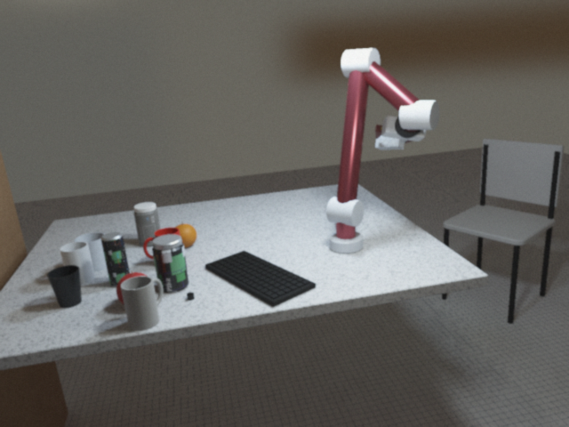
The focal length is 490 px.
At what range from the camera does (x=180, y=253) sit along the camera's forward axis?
118.4 cm

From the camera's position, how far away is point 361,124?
1313mm

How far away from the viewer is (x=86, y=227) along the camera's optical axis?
173.1cm

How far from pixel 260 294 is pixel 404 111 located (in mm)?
582

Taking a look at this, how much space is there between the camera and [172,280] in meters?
1.186

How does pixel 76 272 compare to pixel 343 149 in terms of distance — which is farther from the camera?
pixel 343 149

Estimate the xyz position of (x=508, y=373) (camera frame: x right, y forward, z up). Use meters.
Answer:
(0.982, 2.140, -0.698)

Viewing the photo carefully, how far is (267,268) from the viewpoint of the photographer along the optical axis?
1.257 meters

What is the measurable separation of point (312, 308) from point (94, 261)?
642mm

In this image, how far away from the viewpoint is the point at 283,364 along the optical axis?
7.598 feet

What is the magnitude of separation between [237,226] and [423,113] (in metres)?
0.711

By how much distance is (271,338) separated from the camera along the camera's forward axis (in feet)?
8.301

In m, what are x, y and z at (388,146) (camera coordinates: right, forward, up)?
(0.325, 1.533, 0.210)

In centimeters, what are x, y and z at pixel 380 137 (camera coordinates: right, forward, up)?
(30.4, 155.7, 24.2)

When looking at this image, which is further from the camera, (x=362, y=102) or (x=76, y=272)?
(x=362, y=102)

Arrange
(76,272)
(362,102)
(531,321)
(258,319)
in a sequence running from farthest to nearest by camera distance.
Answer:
(531,321), (362,102), (76,272), (258,319)

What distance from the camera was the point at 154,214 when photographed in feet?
4.875

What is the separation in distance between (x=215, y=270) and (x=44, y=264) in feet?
1.783

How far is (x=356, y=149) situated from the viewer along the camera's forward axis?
1.316 metres

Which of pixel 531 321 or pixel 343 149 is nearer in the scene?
pixel 343 149

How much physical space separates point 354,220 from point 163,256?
511 mm

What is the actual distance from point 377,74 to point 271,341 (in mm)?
1627

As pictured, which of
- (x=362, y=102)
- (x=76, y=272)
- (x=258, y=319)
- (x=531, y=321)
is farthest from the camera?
(x=531, y=321)
